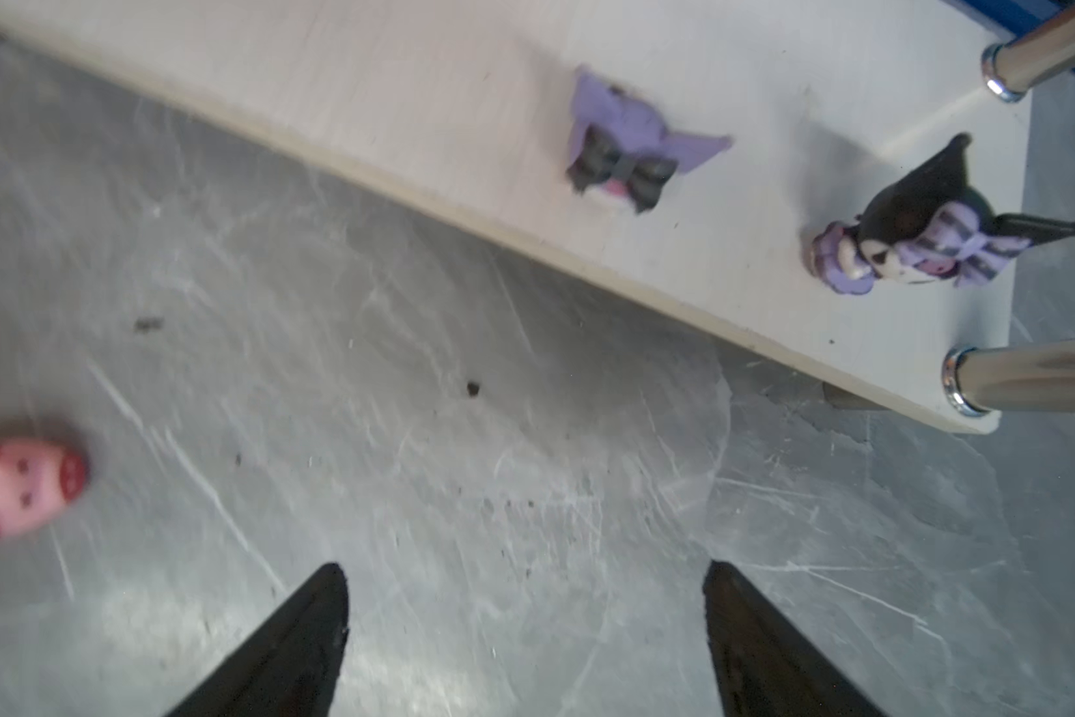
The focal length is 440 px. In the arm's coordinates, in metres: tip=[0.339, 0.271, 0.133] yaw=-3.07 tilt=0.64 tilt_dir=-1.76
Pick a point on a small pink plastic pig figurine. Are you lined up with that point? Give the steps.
Small pink plastic pig figurine: at (15, 470)
Spot straight below the gripper: (474, 485)
Offset right in the picture ≈ -0.166 m
Offset up in the picture ≈ 0.016 m
Picture right, in the arm's axes = (cos(yaw), sin(yaw)) = (cos(-3.07), sin(-3.07)) = (-0.997, -0.072)
Picture up, in the arm's axes = (-sin(yaw), cos(yaw)) = (0.072, -0.997)
Move = offset right × picture right + offset up × picture up = -0.166 × (-0.997, -0.072) + 0.016 × (0.072, -0.997) = (0.167, -0.004) m
Target = tip + move = (0.339, 0.271) + (0.167, -0.004) = (0.506, 0.267) m
Length of the move = √(0.167² + (-0.004)²) = 0.167 m
Lined up (within 0.02 m)? 0.167 ≥ 0.02, so no
